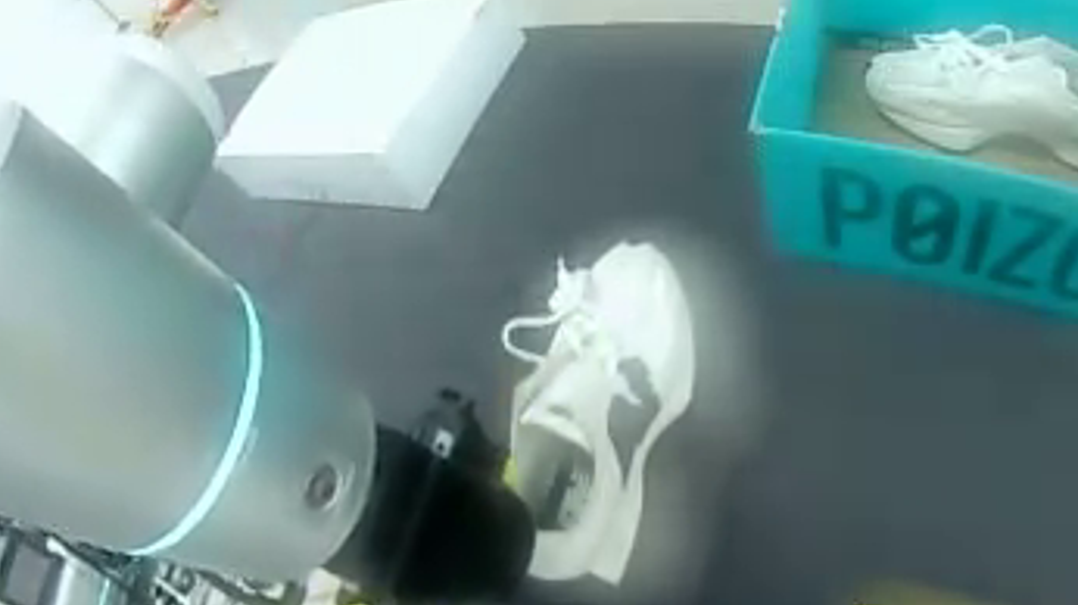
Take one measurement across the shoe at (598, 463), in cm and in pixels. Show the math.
Physical size ≈ 25.9 cm
Edge pixels: (598, 260), (598, 578)
Size in the image = 578 - 260 = 318 px
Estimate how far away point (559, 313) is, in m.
0.528
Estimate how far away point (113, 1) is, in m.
3.130
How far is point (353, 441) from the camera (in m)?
0.217
